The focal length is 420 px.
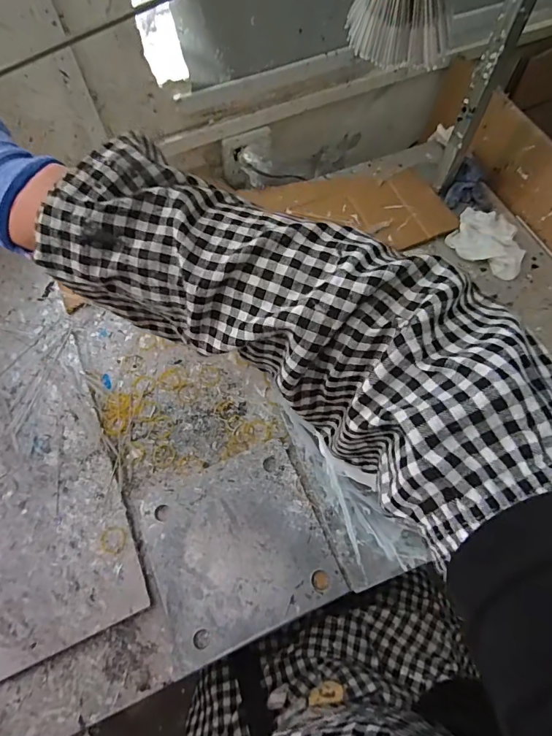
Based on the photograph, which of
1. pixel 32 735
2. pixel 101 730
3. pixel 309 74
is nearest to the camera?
pixel 32 735

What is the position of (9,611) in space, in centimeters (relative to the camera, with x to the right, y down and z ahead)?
(-28.5, 26.0, 45.0)

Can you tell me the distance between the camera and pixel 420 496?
187 mm

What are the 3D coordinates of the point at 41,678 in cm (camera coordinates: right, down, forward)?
(-24.1, 31.9, 43.3)

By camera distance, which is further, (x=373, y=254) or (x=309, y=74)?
(x=309, y=74)

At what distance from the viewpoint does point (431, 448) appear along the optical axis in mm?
178

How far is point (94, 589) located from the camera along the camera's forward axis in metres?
0.460

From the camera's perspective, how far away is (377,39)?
429 mm

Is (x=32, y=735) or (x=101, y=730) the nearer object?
(x=32, y=735)

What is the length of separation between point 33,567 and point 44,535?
0.034 m

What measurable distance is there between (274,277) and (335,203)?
1.782ft

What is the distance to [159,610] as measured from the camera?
46.3 cm

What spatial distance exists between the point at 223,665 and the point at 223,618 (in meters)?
0.111

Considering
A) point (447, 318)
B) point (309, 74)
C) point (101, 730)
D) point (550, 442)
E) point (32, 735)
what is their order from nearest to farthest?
point (550, 442), point (447, 318), point (32, 735), point (309, 74), point (101, 730)

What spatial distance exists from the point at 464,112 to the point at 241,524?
0.630m

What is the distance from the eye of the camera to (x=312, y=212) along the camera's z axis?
69.9 cm

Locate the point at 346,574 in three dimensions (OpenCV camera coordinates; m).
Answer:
(0.079, 0.232, 0.474)

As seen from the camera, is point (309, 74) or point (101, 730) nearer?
point (309, 74)

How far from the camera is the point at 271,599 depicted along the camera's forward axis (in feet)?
1.521

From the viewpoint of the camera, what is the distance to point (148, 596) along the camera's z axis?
18.05 inches

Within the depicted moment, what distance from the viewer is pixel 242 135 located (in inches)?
27.09

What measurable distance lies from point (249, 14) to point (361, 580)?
28.54 inches

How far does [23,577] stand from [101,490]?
116 millimetres
